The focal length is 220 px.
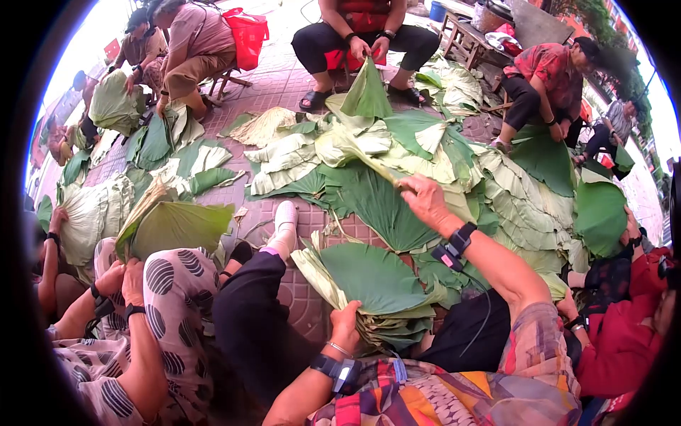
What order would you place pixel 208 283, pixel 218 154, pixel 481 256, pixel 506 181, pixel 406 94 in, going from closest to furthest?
1. pixel 481 256
2. pixel 208 283
3. pixel 506 181
4. pixel 218 154
5. pixel 406 94

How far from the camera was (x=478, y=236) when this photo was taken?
0.336 metres

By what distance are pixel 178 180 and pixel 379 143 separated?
927 mm

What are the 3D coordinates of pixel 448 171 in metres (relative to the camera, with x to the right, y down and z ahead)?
(0.320, -0.140, 0.702)

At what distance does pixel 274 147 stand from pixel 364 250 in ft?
1.798

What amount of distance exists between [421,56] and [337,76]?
0.556 meters

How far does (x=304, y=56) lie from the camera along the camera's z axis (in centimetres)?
75.3

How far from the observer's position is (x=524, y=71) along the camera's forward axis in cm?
68.6

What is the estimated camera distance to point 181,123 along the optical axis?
0.828 metres

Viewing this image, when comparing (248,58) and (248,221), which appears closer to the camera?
(248,221)

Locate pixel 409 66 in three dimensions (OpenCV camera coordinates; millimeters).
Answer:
(269, -737, 903)

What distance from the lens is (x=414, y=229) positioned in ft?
2.436

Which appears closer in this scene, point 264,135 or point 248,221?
point 248,221

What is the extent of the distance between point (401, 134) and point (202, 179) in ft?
2.800

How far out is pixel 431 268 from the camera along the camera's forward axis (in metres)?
0.721

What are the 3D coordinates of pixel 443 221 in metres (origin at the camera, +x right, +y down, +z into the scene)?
(0.159, 0.017, 0.372)

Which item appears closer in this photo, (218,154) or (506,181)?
(506,181)

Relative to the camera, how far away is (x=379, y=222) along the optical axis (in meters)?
0.767

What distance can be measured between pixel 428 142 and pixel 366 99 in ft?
0.942

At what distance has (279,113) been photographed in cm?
91.9

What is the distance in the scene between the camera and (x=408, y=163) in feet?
2.341

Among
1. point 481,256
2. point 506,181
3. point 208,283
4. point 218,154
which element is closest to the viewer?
point 481,256

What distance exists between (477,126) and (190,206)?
1.402m
